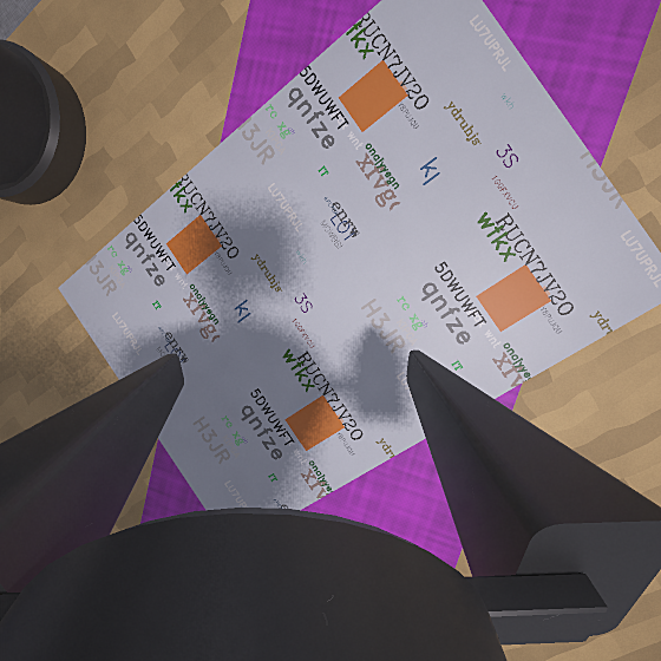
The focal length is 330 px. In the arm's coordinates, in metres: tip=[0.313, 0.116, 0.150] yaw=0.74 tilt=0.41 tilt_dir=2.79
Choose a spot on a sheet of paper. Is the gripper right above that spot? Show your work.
Sheet of paper: pixel (366, 256)
Going straight down, the gripper lands at: (325, 344)
Error right in the image ≈ 0.024 m
Error up in the image ≈ 0.050 m
Image right, in the arm's axes = (cos(yaw), sin(yaw)) = (cos(0.74), sin(0.74)) = (0.738, 0.674)
Image up, in the arm's axes = (-sin(yaw), cos(yaw)) = (-0.674, 0.738)
Move = error right × image right + error up × image up = 0.024 × (0.738, 0.674) + 0.050 × (-0.674, 0.738) = (-0.016, 0.053) m
Target = tip + move = (0.313, 0.116) + (-0.016, 0.053) = (0.297, 0.169) m
Distance to move = √((-0.016)² + 0.053²) = 0.055 m
Lined up (within 0.02 m)? 0.055 ≥ 0.02, so no
